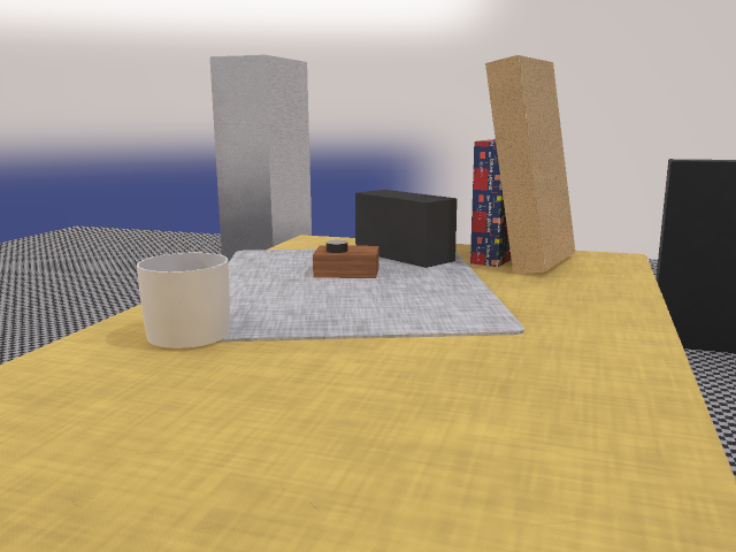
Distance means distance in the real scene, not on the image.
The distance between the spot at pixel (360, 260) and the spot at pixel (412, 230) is 9.6 cm.
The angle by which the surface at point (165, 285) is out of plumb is 0 deg.
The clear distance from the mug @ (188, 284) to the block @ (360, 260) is 17.0 cm.
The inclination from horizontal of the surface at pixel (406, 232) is 90 deg.
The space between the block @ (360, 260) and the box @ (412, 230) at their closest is 4.3 cm.
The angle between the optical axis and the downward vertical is 76 deg.
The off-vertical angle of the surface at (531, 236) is 0 deg.
